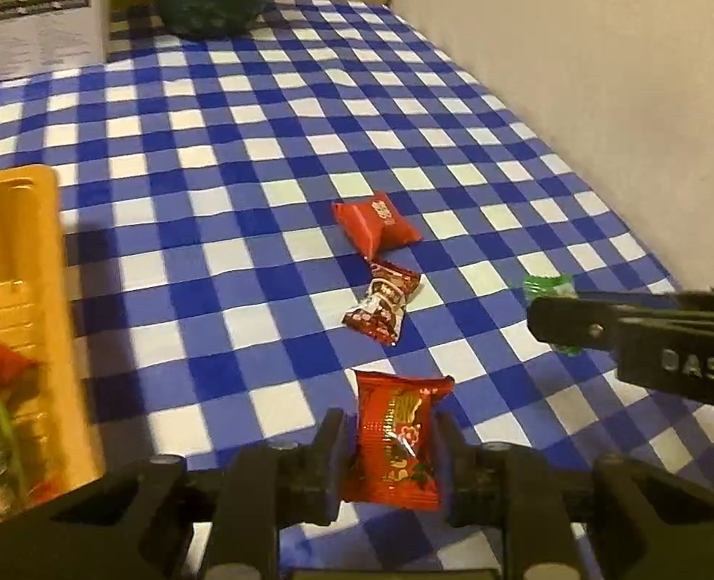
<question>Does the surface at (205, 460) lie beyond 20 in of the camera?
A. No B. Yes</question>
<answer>A</answer>
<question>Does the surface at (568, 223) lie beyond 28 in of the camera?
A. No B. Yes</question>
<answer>A</answer>
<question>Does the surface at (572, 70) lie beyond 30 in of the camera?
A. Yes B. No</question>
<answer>B</answer>
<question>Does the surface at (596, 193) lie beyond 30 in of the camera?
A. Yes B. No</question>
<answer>B</answer>
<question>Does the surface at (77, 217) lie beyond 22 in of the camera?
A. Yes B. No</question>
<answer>B</answer>
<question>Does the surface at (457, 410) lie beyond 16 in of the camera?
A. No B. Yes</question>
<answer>A</answer>
